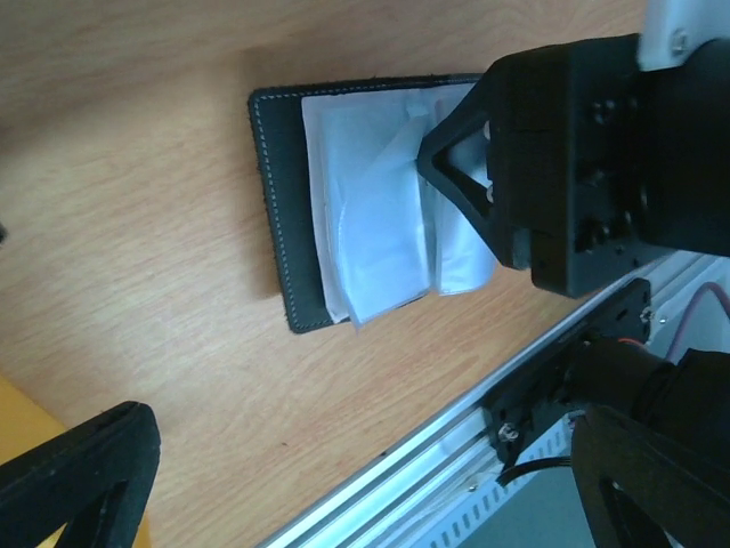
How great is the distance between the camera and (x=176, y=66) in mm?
173

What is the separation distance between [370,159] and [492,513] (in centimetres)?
32.2

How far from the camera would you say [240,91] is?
0.616 feet

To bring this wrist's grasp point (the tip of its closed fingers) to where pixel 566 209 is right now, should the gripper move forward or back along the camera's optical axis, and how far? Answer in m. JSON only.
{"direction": "forward", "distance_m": 0.019}

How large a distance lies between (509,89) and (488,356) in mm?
232

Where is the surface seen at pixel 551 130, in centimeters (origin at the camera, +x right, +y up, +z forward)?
(4.8, 3.5, 11.2)

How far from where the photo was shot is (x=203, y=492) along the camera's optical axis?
230 millimetres

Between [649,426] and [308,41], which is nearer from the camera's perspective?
[308,41]

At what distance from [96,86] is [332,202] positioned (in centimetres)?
9.8

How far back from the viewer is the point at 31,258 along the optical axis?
0.17m

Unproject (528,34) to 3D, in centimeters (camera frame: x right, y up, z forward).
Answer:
(9.8, 13.8, 25.9)

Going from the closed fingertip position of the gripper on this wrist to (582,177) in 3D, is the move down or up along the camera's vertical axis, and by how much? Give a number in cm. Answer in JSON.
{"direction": "up", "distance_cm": 5.7}

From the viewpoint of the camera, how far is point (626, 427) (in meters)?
0.08

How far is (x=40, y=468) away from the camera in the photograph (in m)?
0.06

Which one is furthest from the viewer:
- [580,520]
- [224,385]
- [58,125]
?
[580,520]

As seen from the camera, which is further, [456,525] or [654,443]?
[456,525]

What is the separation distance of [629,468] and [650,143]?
8.1 cm

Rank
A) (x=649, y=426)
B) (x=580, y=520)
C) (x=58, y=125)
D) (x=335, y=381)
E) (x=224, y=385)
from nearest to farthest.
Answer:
(x=58, y=125), (x=224, y=385), (x=335, y=381), (x=649, y=426), (x=580, y=520)

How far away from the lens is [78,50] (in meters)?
0.16

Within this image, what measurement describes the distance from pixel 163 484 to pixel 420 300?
6.60 inches

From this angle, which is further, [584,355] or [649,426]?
[584,355]

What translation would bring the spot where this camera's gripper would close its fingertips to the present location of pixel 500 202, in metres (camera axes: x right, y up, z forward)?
(0.043, 0.055, 0.045)

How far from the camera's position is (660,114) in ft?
0.36

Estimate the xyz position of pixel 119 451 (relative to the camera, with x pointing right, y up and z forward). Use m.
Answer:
(-0.044, -0.033, 0.081)

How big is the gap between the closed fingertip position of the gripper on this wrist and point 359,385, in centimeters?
17.2

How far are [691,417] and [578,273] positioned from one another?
0.704 feet

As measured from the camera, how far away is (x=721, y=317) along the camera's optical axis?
1.698 feet
